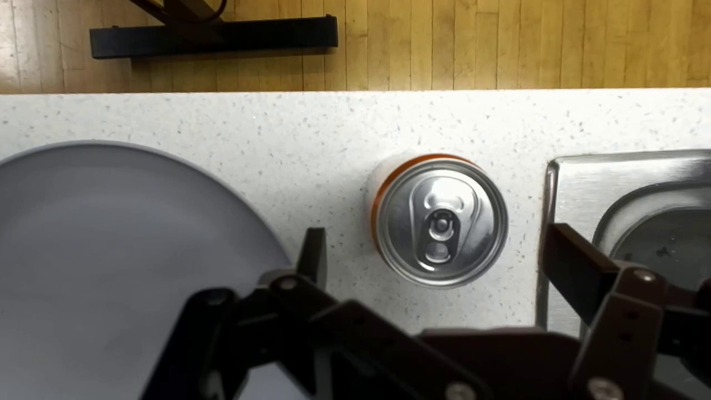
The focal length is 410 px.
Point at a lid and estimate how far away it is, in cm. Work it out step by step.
Pixel: (442, 220)
Opposite edges: (377, 222), (507, 222)
Size in the image = 507 - 377 = 130 px
Physical size: about 5.3 cm
Depth = focal length * physical size / size in the image = 410 * 5.3 / 130 = 16.7 cm
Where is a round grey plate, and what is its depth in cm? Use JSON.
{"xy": [129, 232], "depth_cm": 26.3}
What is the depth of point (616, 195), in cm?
26.7
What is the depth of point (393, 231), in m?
0.163
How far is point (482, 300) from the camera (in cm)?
27.5
